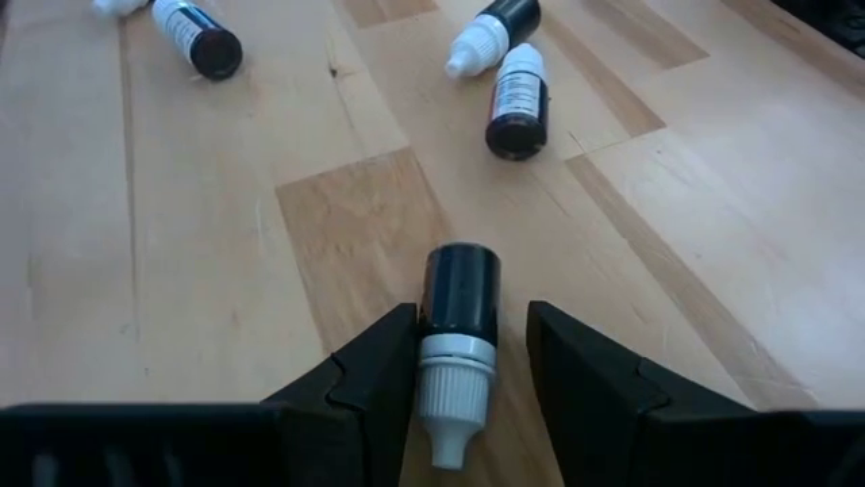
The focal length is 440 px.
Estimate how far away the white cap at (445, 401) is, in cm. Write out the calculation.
Physical size ≈ 1.4 cm
Endpoints: (419, 400), (487, 403)
Apparent size = √((487 - 419)² + (403 - 400)²) = 68 px
Depth = focal length · physical size / apparent size = 440 · 1.4 / 68 = 9.1 cm
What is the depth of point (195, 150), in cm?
14.7
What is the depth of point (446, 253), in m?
0.108
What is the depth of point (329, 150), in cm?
14.7
